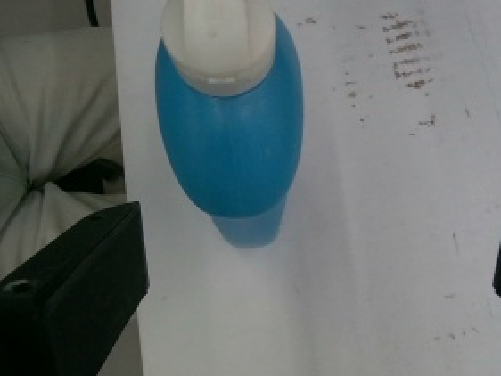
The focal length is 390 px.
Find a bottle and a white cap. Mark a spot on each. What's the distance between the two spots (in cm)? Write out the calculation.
Bottle: pixel (229, 72), depth ≈ 10.9 cm
White cap: pixel (218, 15), depth ≈ 10.2 cm
Difference across the image ≈ 1.3 cm
Depth difference = 10.9 - 10.2 = 0.7 cm
Total distance = √(difference across the image² + depth difference²) = √(1.3² + 0.7²) = 1.5 cm
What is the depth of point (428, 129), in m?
0.310
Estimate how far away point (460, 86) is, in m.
0.319
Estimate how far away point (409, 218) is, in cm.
29.4
